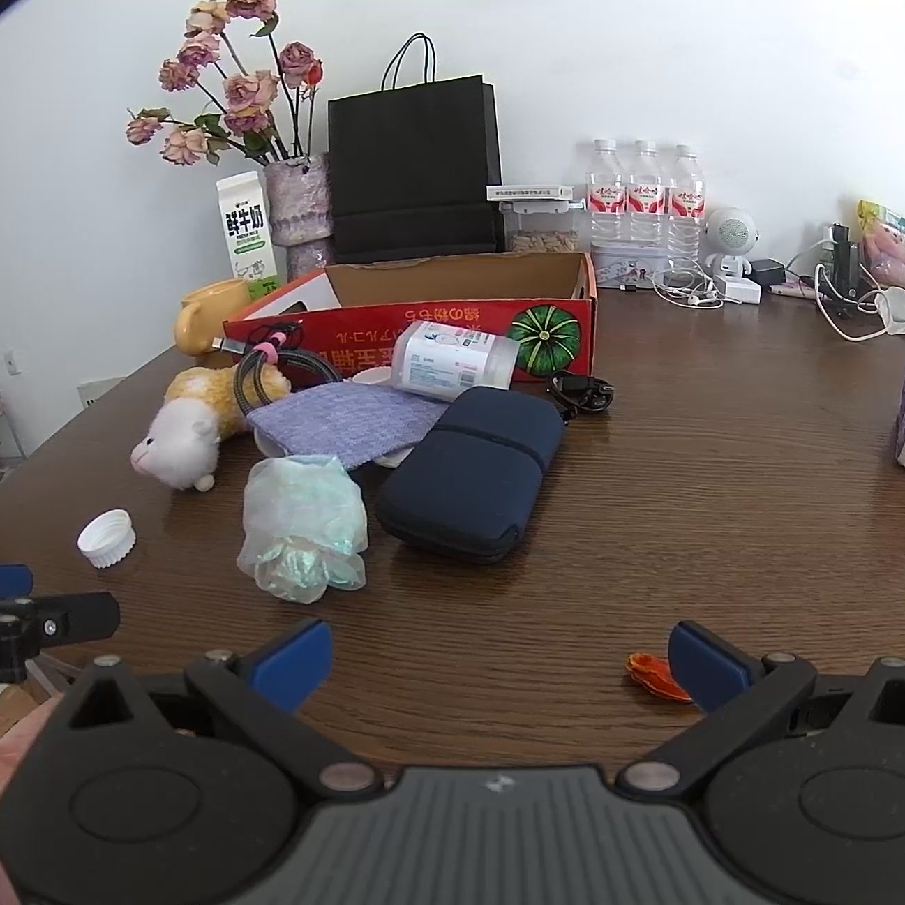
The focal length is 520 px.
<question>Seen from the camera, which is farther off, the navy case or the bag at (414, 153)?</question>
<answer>The bag</answer>
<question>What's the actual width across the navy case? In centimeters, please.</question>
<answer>7cm</answer>
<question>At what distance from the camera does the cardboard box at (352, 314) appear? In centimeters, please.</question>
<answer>39cm</answer>
